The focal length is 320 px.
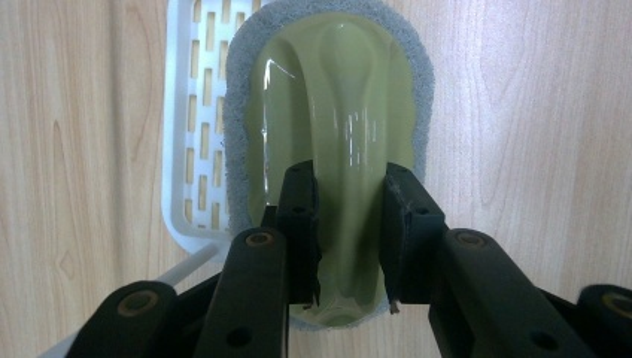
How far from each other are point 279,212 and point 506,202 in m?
0.163

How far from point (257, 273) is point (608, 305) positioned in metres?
0.064

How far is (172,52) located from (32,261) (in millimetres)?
191

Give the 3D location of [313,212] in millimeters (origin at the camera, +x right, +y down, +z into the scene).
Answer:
(-1, 8, 78)

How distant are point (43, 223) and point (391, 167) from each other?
0.257m

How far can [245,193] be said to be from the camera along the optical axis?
0.133m

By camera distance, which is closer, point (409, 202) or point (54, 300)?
point (409, 202)

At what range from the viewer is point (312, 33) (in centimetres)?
9.4

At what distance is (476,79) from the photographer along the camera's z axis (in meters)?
0.182

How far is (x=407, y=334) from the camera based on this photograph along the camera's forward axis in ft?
0.671

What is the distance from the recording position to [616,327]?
0.176 feet

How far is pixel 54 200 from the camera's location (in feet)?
0.744

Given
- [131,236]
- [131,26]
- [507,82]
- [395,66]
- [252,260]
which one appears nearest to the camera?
[252,260]

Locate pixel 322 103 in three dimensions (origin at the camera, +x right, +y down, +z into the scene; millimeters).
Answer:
(2, -22, 92)

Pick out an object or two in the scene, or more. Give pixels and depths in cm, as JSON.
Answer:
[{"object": "green scrubber", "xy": [339, 134], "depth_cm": 9.2}, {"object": "white slotted rack", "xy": [196, 127], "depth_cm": 19.4}]

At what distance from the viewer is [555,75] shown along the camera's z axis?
0.176 meters

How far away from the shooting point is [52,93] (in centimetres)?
21.6

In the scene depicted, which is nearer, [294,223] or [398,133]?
[294,223]
